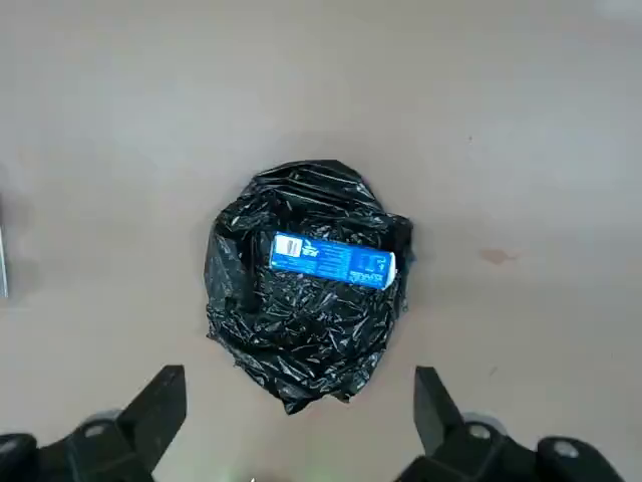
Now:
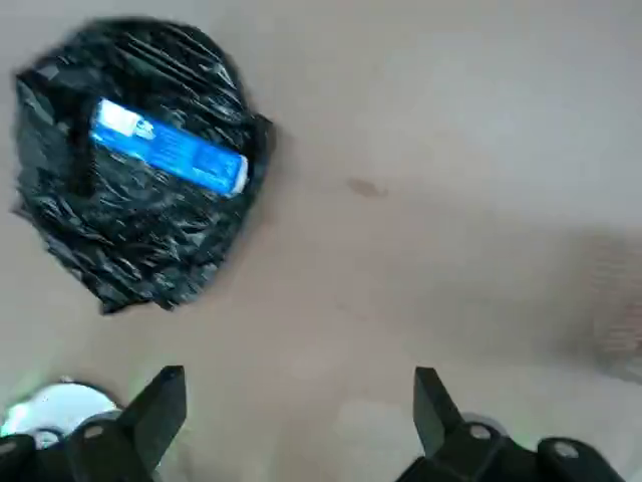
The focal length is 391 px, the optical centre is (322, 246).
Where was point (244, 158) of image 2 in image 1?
[392, 254]
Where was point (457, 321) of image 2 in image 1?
[617, 368]
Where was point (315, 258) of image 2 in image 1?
[461, 330]
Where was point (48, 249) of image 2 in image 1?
[237, 363]
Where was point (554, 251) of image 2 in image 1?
out of view
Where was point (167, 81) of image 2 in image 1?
[319, 207]
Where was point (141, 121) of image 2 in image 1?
[306, 242]
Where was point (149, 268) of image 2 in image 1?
[317, 365]
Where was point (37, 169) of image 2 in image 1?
[225, 298]
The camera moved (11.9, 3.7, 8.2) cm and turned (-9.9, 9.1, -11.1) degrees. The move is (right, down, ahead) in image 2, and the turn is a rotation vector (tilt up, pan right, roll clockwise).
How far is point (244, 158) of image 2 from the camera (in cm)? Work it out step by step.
In image 1: (392, 254)
Lens distortion: small
Corrected for the turn = (392, 254) rotated by (9.9, -9.1, 11.1) degrees = (333, 194)
Shift in x = 333 - 244 = 89 px
Pixels from centre = 333 - 322 = 11 px
Depth = (focal length * move right - pixels from centre * move ahead) / shift = (391 * 11.9 - 11 * 8.2) / 89 = (4652.9 - 90.2) / 89 = 4562.7 / 89 = 51.3 cm
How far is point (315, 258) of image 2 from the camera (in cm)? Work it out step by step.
In image 1: (461, 330)
Lens distortion: small
Corrected for the turn = (461, 330) rotated by (9.9, -9.1, 11.1) degrees = (381, 277)
Shift in x = 381 - 315 = 66 px
Pixels from centre = 381 - 322 = 59 px
Depth = (focal length * move right - pixels from centre * move ahead) / shift = (391 * 11.9 - 59 * 8.2) / 66 = (4652.9 - 483.8) / 66 = 4169.1 / 66 = 63.2 cm
